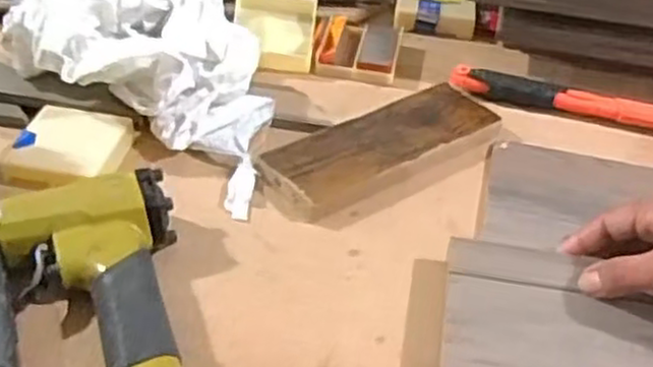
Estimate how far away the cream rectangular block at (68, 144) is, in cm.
51.2
